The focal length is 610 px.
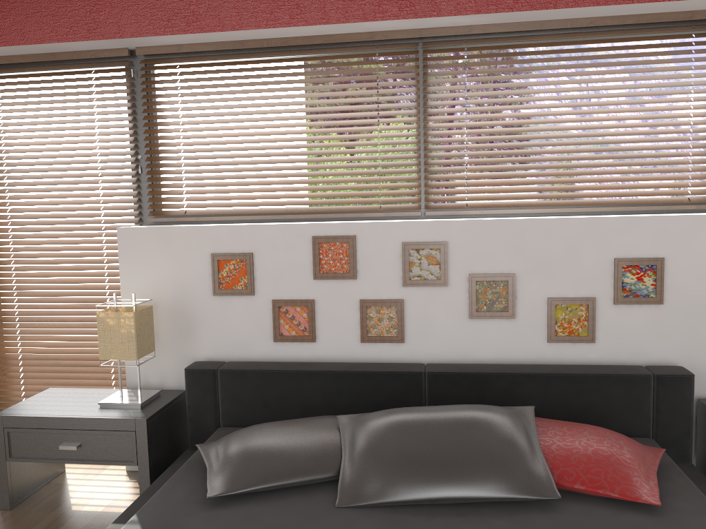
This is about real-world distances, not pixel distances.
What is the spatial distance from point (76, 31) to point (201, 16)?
633 millimetres

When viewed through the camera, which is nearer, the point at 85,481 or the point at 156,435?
the point at 156,435

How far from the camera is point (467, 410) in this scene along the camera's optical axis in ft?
7.04

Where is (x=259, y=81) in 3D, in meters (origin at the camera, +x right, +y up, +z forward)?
(-0.47, 0.91, 3.05)

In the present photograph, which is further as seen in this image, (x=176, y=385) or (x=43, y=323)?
(x=43, y=323)

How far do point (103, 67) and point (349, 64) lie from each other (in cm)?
131

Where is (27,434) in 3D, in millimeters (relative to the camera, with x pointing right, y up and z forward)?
(-1386, -723, 2601)

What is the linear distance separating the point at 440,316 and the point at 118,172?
1828 mm

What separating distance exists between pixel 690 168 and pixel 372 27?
1.60 meters

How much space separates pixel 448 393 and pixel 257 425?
0.82 m

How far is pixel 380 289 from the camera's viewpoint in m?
2.77

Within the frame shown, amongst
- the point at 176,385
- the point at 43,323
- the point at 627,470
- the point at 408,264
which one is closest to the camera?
the point at 627,470

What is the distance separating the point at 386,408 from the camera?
8.63 ft

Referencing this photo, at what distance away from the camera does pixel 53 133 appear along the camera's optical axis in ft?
10.6

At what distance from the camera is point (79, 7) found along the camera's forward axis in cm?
294

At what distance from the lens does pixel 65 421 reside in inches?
101

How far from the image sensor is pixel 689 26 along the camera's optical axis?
9.04 ft

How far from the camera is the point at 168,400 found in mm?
2752

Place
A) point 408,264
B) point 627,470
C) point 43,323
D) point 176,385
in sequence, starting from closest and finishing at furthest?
1. point 627,470
2. point 408,264
3. point 176,385
4. point 43,323

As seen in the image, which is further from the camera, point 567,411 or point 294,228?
point 294,228

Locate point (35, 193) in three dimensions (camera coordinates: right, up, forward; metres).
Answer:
(-1.73, 0.38, 3.32)

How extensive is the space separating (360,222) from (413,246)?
0.85 feet

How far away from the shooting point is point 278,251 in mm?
2823
